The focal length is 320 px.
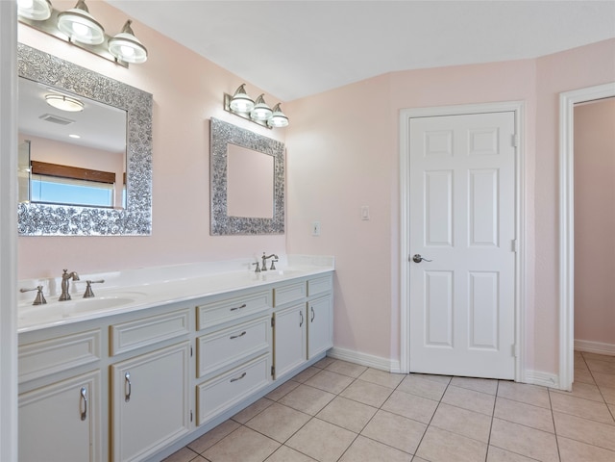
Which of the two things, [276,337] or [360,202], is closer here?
[276,337]

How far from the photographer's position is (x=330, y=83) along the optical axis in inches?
108

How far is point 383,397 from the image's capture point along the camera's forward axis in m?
2.17

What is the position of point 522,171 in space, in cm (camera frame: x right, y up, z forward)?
(158, 43, 233)

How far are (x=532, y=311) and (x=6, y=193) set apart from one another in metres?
2.90

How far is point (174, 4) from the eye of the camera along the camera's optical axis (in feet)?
5.91

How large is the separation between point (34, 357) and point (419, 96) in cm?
278

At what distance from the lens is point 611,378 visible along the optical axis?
94.8 inches

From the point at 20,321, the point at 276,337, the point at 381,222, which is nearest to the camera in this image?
the point at 20,321

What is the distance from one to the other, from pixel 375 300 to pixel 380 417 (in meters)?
0.92

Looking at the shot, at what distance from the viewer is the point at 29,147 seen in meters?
1.51

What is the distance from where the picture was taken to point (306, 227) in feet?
9.90

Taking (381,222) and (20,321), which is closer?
(20,321)

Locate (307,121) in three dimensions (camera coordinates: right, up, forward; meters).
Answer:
(0.00, 1.04, 3.01)

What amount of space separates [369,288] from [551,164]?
1.61m

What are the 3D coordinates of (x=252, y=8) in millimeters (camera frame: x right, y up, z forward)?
(-319, 1286, 1831)

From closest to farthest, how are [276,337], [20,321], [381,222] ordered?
[20,321] < [276,337] < [381,222]

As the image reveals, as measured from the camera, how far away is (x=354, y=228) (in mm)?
2764

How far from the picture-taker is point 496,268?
7.85 ft

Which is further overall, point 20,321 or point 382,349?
point 382,349

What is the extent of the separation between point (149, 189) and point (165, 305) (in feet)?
2.68

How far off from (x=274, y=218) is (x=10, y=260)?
248cm

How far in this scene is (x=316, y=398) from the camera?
85.2 inches
